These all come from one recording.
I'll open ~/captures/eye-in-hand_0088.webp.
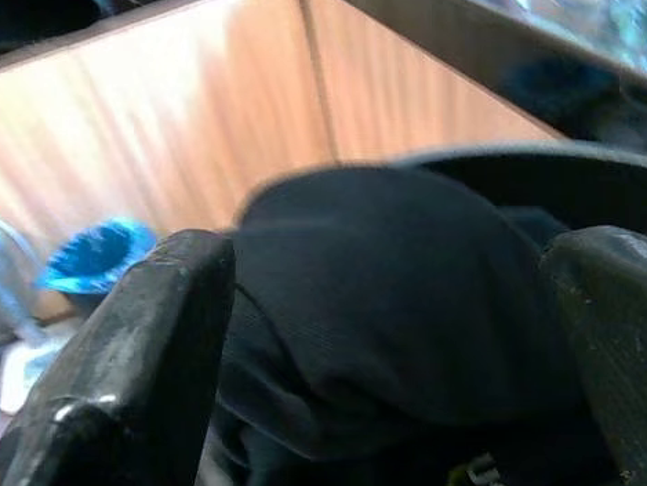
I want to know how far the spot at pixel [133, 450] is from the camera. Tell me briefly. The depth is 5.9 cm.
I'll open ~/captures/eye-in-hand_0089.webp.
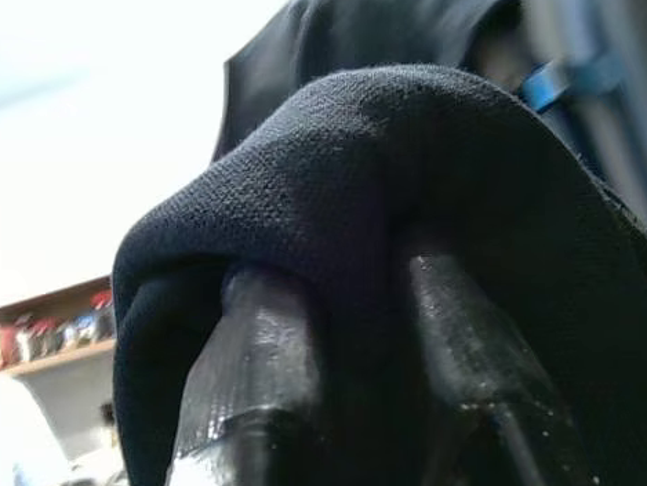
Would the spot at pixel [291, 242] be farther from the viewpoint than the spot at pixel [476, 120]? no
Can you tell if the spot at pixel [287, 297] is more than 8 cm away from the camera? no
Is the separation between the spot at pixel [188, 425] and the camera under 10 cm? yes
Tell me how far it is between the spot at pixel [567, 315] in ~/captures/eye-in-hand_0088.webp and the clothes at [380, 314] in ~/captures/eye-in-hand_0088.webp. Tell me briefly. That's roughly 6.6 cm.
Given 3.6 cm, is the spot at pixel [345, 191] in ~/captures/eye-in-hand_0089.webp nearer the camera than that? no
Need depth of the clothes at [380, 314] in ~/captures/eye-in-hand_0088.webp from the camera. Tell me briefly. I'd estimate 15.6 cm.
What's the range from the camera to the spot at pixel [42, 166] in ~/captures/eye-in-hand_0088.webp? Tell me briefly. I'd estimate 120.6 cm.
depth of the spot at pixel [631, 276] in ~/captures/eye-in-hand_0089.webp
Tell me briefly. Roughly 9.9 cm from the viewpoint.
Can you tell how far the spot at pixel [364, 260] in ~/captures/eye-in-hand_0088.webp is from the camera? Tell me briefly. Depth: 16.1 cm.
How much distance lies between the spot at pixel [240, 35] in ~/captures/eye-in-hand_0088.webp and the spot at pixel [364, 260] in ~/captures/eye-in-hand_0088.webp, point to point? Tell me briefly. My estimate is 110.7 cm.
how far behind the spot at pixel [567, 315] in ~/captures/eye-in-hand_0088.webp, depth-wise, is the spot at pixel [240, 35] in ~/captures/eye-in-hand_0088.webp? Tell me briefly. Approximately 106.7 cm.
